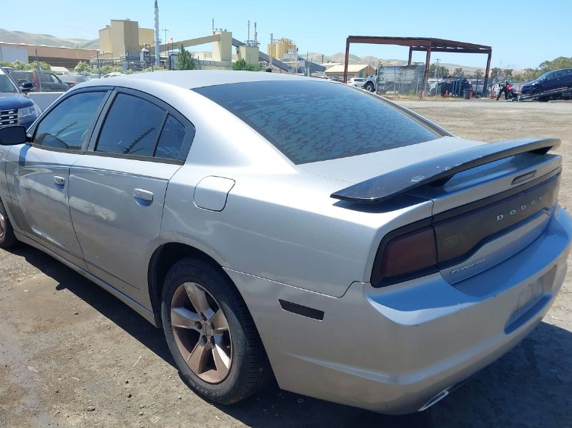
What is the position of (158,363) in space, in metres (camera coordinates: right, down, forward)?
(-0.78, 0.91, 3.08)

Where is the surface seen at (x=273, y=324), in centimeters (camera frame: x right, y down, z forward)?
(-5, 47, 217)

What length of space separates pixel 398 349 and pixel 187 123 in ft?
5.27

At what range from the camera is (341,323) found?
1946 mm

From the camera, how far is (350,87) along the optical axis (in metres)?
3.67

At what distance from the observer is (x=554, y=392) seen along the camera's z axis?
9.00ft

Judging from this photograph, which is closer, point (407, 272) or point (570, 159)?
point (407, 272)

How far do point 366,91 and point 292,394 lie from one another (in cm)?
225

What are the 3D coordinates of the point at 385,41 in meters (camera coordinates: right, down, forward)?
(7.81, -13.54, 40.26)

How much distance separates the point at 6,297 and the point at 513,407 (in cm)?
363

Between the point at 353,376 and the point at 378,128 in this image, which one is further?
the point at 378,128

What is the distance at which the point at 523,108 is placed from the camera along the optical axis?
24.2m

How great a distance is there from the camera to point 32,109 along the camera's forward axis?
8831mm

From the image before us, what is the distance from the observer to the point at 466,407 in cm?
262

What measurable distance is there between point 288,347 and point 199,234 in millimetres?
677

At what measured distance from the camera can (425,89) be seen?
3960 centimetres

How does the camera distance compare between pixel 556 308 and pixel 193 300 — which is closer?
pixel 193 300

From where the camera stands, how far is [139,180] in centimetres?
279

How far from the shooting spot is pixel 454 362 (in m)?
2.00

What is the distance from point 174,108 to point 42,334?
1.83 m

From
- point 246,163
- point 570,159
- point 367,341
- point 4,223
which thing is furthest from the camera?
point 570,159

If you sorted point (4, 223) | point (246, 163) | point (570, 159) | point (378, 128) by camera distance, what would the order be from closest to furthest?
1. point (246, 163)
2. point (378, 128)
3. point (4, 223)
4. point (570, 159)

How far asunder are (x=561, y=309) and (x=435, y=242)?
7.30ft
